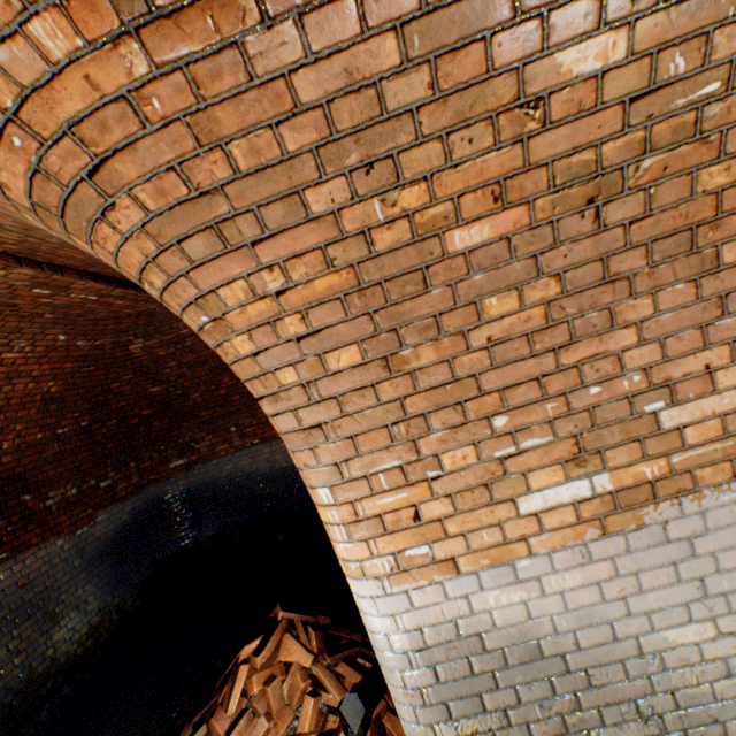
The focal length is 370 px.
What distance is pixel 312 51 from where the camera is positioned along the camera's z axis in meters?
0.96

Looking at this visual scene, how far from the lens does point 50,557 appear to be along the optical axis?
4789 mm

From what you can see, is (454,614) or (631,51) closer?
(631,51)

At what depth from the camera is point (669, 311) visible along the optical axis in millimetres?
1387

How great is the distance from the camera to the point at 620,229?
1.29 metres

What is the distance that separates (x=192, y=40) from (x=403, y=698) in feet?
8.34

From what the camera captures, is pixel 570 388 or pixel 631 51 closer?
pixel 631 51

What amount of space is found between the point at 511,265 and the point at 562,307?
268 millimetres

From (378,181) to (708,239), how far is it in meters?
1.20

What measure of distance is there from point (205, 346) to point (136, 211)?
5.25m

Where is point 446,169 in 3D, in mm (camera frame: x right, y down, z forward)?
(251, -632, 1172)

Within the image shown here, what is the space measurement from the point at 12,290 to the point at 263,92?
3.32 meters

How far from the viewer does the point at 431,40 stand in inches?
38.7

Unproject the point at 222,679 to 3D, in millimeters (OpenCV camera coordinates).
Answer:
(-1290, 2759, 3264)

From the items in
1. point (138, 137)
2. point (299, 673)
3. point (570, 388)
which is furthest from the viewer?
point (299, 673)

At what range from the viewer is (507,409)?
58.5 inches

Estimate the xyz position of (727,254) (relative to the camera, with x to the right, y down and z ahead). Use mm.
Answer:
(1299, -409, 1330)

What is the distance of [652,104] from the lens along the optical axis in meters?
1.13

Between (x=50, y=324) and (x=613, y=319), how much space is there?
5282 mm

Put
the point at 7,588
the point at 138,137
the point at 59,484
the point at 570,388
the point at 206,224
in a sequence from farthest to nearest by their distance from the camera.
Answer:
the point at 59,484, the point at 7,588, the point at 570,388, the point at 206,224, the point at 138,137

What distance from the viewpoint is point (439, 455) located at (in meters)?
1.53

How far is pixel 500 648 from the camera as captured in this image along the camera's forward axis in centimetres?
162

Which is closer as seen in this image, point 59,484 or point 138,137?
point 138,137
